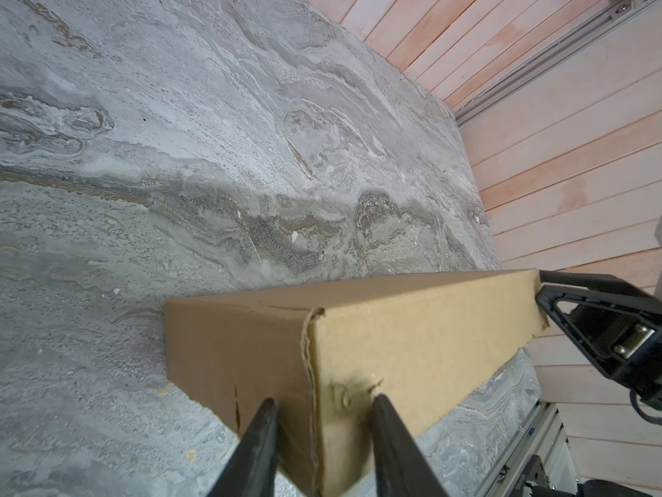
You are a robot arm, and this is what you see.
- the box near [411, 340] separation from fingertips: 0.044m
